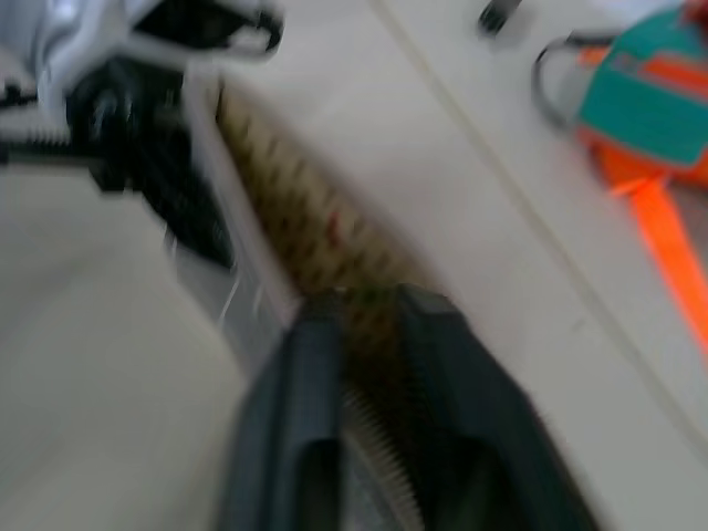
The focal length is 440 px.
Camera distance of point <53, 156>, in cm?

Point <53, 156> sits about 16.6 centimetres away.

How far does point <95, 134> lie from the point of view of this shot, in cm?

It's 16.9 centimetres away.

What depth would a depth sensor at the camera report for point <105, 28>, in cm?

I'd estimate 16.3 centimetres.

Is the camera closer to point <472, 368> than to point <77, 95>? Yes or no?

Yes

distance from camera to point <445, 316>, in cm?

Close to 7.6 centimetres.

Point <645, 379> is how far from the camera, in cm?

Roughly 29.6 centimetres from the viewpoint.

